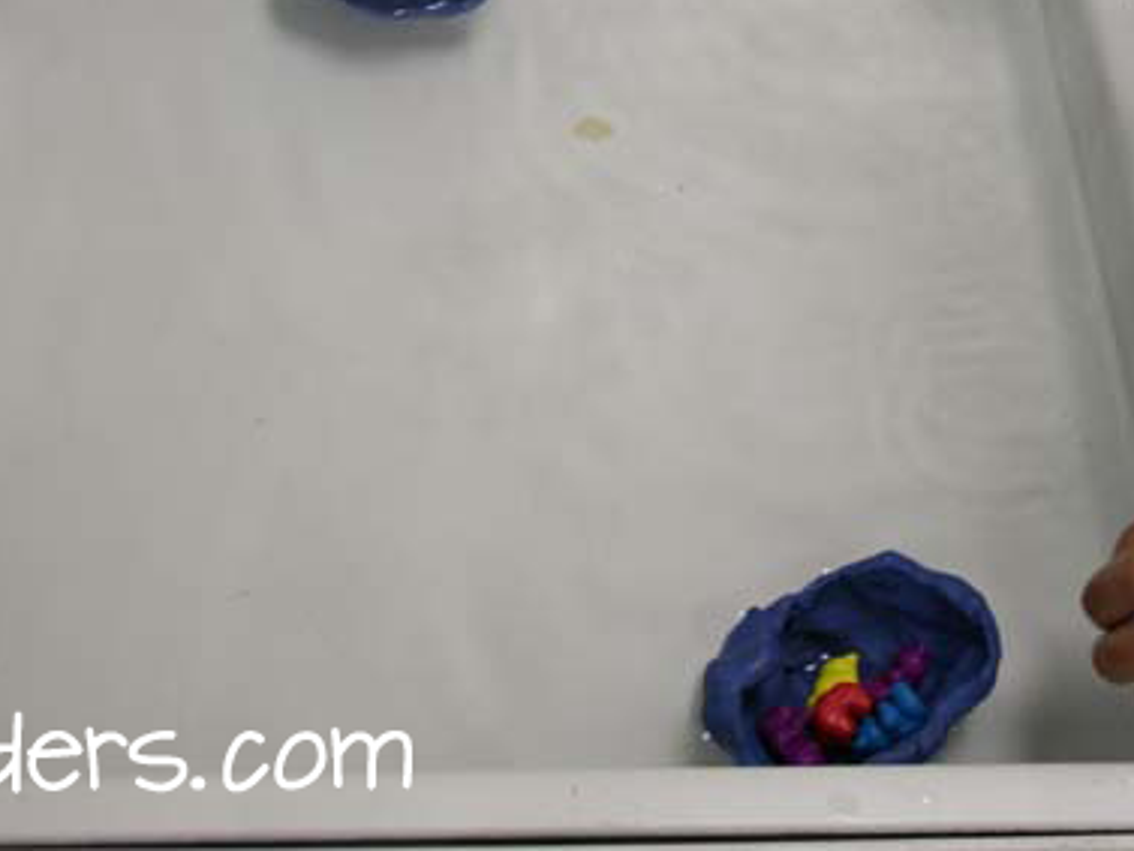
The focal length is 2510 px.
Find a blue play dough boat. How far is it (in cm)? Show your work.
Location: (867, 629)
Endpoints: (705, 684), (997, 623)
Span in the image = sqrt((997 - 705)**2 + (684 - 623)**2) = 298 px
Real span ~ 9.5 cm
Depth = focal length * real span / span in the image = 2510 * 9.5 / 298 = 80.0 cm
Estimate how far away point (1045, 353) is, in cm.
86.6
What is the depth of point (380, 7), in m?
0.939
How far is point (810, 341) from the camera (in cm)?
86.7
